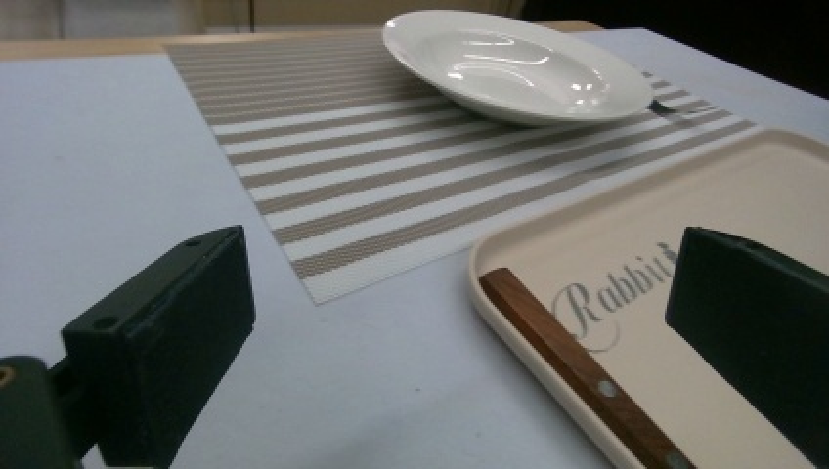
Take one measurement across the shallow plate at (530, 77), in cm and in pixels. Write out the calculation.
Physical size ≈ 19.7 cm
Edge pixels: (383, 38), (647, 104)
Size in the image = √((647 - 383)² + (104 - 38)²) = 272 px
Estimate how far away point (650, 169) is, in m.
0.30
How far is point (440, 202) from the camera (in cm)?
23.5
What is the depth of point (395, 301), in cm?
17.8
